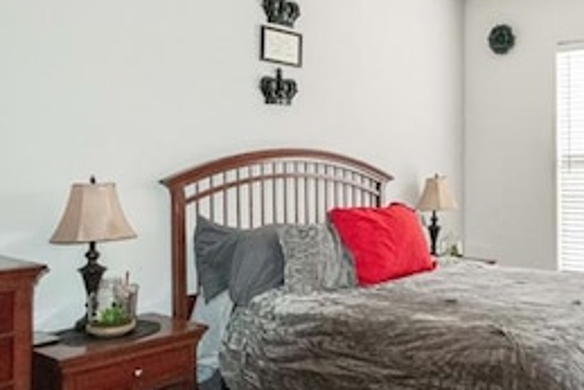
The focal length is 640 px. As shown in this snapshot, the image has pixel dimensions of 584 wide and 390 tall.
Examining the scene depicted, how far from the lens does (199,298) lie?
3.36 m

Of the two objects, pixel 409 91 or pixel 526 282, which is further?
pixel 409 91

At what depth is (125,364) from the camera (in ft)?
8.81

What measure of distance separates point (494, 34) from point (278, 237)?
2.77m

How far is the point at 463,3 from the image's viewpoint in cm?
508

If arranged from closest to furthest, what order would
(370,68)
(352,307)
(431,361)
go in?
1. (431,361)
2. (352,307)
3. (370,68)

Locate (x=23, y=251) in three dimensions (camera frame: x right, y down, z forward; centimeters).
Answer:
(-107, 22, 294)

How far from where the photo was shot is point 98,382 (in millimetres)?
2619

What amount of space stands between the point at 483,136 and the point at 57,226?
10.8 ft

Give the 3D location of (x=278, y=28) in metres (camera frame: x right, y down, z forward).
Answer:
(-0.05, -0.98, 3.79)

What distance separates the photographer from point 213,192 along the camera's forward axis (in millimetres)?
3516

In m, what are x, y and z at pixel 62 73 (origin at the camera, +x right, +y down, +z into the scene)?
(-0.96, -0.54, 3.03)

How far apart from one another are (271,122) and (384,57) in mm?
1135

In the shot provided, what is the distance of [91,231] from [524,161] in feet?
10.8

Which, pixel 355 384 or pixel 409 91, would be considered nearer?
pixel 355 384

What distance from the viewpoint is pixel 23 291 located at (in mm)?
2421

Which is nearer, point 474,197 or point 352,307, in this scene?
point 352,307

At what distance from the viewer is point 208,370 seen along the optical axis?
3.13 meters

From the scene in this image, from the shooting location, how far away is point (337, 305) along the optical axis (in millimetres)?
2804

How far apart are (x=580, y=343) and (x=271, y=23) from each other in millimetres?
2502

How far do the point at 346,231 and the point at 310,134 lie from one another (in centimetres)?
90

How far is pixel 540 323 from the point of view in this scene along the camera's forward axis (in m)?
2.27

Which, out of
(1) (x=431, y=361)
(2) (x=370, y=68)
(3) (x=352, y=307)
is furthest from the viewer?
(2) (x=370, y=68)
